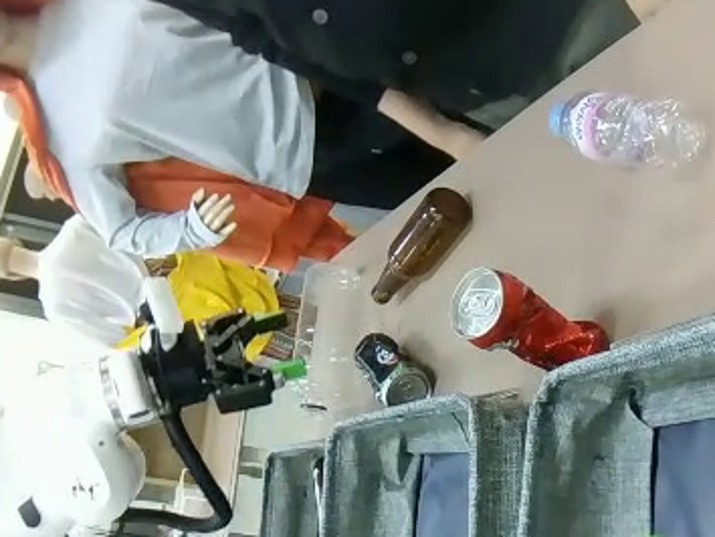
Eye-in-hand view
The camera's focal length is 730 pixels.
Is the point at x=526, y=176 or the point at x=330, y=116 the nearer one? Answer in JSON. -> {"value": "point at x=526, y=176"}
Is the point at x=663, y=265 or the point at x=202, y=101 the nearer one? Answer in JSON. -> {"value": "point at x=663, y=265"}
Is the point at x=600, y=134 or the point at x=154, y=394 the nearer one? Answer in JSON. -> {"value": "point at x=600, y=134"}
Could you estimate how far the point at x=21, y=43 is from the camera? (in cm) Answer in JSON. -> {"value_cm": 118.4}
